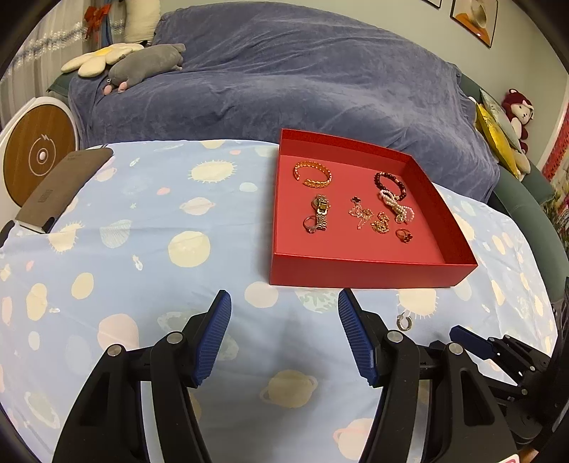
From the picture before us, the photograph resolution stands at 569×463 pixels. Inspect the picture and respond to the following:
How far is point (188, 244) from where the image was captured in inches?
8.35

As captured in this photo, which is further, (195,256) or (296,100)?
(296,100)

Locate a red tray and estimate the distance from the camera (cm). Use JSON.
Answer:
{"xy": [373, 274], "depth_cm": 18.7}

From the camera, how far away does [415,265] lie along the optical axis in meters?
0.178

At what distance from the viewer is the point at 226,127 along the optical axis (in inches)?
27.63

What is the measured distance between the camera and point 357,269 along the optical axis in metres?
0.179

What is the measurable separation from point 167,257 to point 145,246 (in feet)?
0.107

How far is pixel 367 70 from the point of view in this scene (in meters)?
0.835

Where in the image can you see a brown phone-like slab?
(60, 189)

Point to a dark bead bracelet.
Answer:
(389, 182)

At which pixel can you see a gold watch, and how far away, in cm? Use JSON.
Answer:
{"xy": [321, 212], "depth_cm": 26.6}

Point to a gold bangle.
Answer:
[313,175]

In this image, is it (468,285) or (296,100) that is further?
(296,100)

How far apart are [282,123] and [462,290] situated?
2.348 ft

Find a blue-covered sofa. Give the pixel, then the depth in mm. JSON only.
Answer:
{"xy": [285, 78], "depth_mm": 762}

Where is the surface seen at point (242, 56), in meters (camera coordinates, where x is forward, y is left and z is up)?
(0.815, 0.218, 0.927)

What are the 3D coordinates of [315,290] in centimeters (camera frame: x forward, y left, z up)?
(20.1, -2.8, -4.7)

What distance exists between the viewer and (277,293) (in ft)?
0.637

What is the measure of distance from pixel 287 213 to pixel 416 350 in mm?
217

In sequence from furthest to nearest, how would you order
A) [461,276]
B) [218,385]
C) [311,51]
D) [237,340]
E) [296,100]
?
[311,51]
[296,100]
[461,276]
[237,340]
[218,385]

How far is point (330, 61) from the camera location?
818 mm

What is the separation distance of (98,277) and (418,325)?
0.341 meters

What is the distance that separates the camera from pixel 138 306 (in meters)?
0.161
